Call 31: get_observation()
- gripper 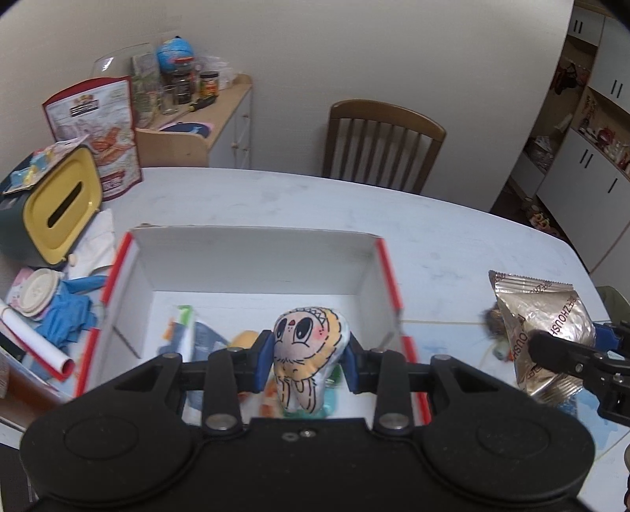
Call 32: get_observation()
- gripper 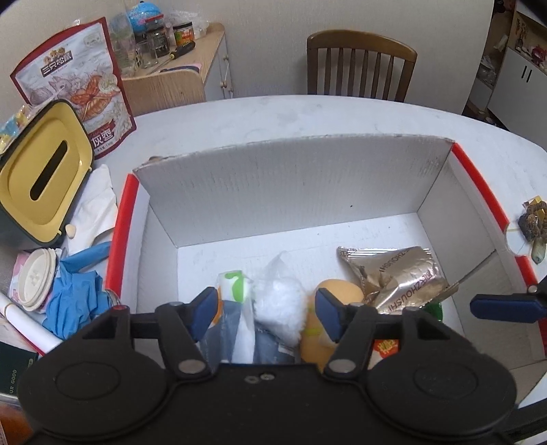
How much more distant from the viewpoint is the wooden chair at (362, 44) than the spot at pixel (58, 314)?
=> The front-to-back separation from the spot at pixel (58, 314) back to the wooden chair at (362, 44) is 52.9 cm.
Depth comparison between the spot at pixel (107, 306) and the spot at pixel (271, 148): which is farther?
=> Depth comparison of the spot at pixel (107, 306) and the spot at pixel (271, 148): the farther is the spot at pixel (107, 306).
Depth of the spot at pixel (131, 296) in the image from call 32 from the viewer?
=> Looking through the camera, the spot at pixel (131, 296) in the image from call 32 is about 13.1 cm away.
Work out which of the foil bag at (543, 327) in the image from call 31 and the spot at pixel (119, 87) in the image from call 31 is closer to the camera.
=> Between the foil bag at (543, 327) in the image from call 31 and the spot at pixel (119, 87) in the image from call 31, the one closer to the camera is the foil bag at (543, 327) in the image from call 31.
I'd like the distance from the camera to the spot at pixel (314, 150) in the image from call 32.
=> The spot at pixel (314, 150) in the image from call 32 appears at a camera distance of 18.0 cm.
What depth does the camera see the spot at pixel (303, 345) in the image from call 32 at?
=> The camera is separated from the spot at pixel (303, 345) in the image from call 32 by 16.4 cm.
